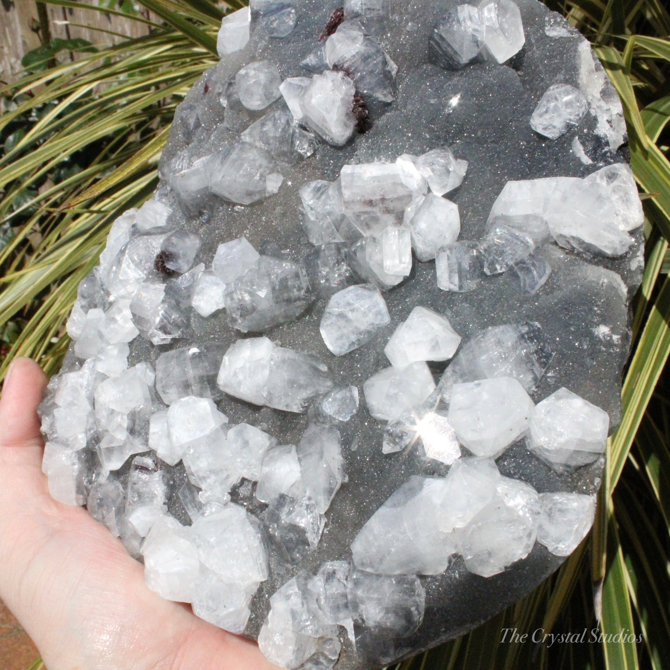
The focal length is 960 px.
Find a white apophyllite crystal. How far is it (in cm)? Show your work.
Pixel: (574, 210)
Edge pixels: (492, 207), (642, 215)
Apparent span = √((642 − 492)² + (215 − 207)²) = 150 px
Physical span ≈ 5.9 cm
Distance = focal length × physical span ÷ apparent span = 960 × 5.9 ÷ 150 = 37.8 cm
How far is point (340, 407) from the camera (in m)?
0.41
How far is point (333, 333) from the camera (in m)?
0.41
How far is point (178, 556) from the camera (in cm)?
41.6
